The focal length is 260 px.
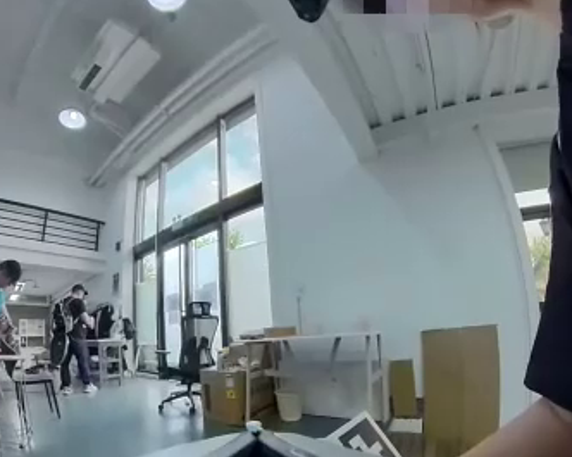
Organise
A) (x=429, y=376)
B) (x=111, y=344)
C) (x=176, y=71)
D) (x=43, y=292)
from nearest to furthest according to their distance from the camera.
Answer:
(x=429, y=376)
(x=111, y=344)
(x=176, y=71)
(x=43, y=292)

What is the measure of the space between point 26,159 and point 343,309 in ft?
21.85

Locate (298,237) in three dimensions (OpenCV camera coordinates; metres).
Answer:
(0.134, 0.085, 2.741)

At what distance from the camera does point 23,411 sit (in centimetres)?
119.5

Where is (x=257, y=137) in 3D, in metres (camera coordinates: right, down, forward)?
(-0.394, -1.353, 3.928)

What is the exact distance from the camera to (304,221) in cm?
275.9

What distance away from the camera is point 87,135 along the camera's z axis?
16.173 feet

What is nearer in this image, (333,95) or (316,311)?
(333,95)

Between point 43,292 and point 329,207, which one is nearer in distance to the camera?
point 329,207

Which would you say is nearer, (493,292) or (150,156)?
(493,292)

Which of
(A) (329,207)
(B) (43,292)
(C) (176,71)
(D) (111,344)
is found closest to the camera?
(A) (329,207)

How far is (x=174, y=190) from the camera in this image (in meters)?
4.68

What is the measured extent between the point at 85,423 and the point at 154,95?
17.484 feet

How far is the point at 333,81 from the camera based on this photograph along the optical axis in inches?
69.73

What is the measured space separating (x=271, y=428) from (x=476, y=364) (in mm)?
1682

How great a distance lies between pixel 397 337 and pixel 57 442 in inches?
111.45

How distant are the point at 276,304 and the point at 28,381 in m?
2.51

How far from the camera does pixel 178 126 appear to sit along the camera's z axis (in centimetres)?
449.6

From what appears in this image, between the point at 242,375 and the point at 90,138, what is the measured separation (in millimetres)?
6069

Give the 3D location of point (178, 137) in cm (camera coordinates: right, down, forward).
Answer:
(-192.1, -177.1, 470.8)

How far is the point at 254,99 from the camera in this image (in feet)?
13.92

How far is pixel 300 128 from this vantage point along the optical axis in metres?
3.13

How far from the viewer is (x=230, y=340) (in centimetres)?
313.7
